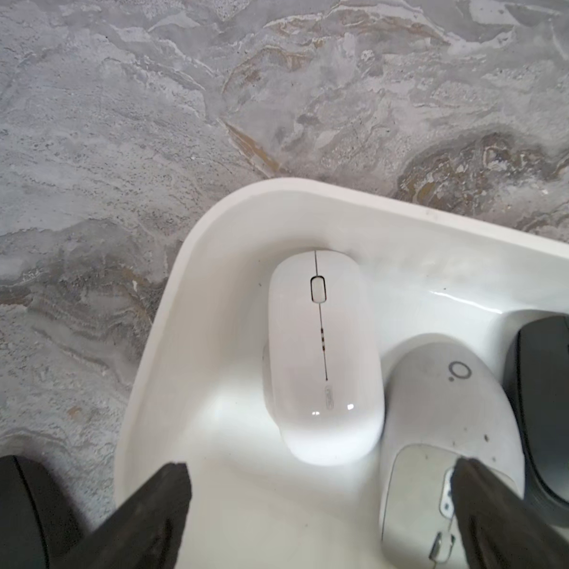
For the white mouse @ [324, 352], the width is 5 centimetres.
